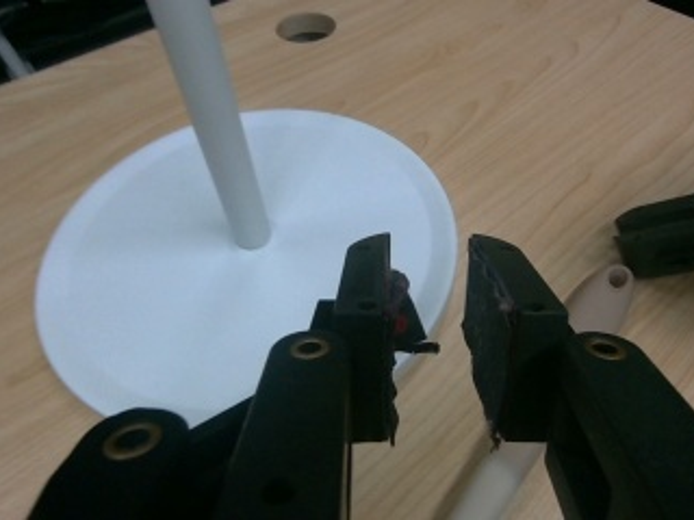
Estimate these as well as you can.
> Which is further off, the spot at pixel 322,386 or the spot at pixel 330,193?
The spot at pixel 330,193.
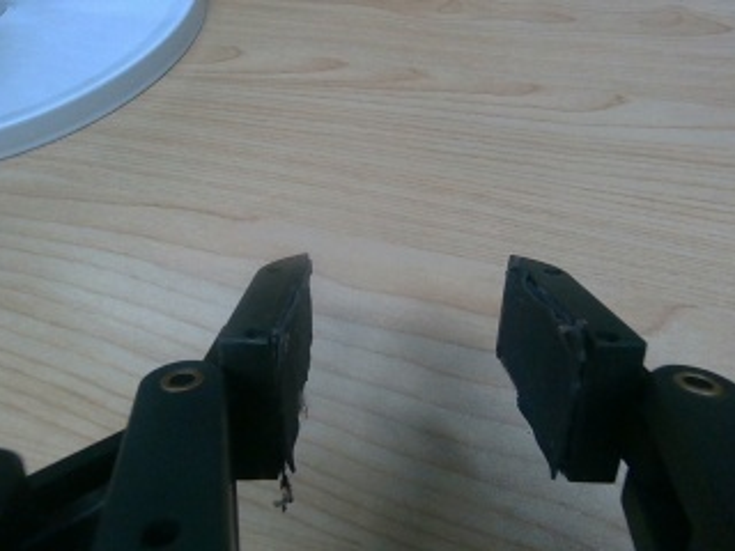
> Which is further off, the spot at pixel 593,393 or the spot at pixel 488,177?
The spot at pixel 488,177.
